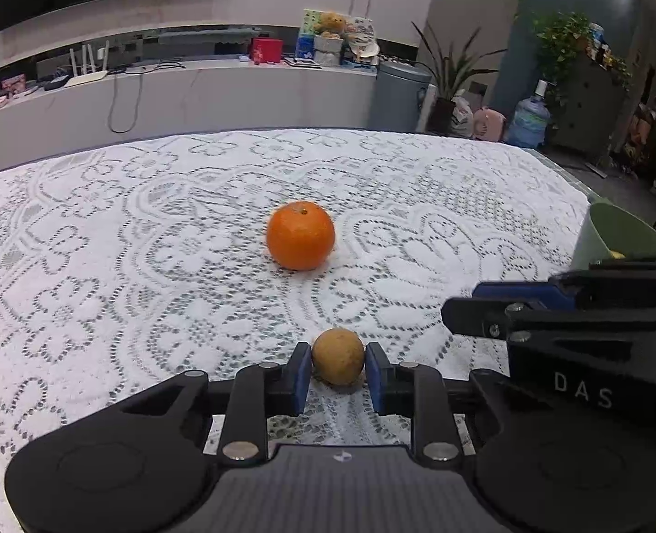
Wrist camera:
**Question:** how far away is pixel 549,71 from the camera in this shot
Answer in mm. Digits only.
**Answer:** 1917

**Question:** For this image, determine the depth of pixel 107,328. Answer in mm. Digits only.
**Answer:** 162

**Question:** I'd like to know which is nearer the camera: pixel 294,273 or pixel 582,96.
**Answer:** pixel 294,273

